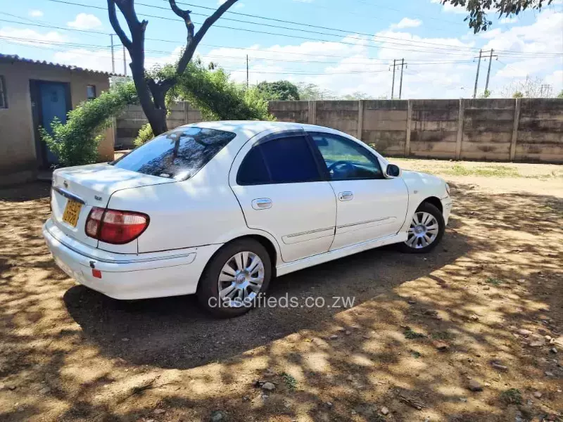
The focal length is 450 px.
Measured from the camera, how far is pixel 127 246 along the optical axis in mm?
3074

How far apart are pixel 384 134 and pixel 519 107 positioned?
4.63m

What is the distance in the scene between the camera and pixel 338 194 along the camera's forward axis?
4191 mm

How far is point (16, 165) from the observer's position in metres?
10.1

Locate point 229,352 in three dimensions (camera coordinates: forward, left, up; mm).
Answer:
(3193, 370, -997)

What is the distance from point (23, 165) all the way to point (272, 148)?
860 cm

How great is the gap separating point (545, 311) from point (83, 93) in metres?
11.7

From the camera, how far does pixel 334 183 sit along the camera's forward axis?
4.23 metres

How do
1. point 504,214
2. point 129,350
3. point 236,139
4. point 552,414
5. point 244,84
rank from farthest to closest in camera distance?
point 244,84 > point 504,214 > point 236,139 > point 129,350 > point 552,414

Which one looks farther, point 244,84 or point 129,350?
point 244,84

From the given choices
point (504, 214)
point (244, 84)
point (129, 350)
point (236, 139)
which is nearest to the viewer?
point (129, 350)

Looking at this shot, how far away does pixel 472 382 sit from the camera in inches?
114

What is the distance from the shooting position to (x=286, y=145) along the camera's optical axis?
4062 mm

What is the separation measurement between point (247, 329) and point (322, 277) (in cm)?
135

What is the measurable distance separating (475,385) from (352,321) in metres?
1.07

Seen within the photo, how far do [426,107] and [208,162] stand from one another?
14.7 meters

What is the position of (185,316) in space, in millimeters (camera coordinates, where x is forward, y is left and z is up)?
(3717, 790, -865)

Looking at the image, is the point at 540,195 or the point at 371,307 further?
the point at 540,195

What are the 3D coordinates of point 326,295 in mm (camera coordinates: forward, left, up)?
(4207, -422, -783)

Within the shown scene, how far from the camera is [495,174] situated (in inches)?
515

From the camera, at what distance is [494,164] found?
1529 centimetres

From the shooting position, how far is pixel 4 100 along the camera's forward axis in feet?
32.1

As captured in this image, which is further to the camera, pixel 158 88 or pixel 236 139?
pixel 158 88
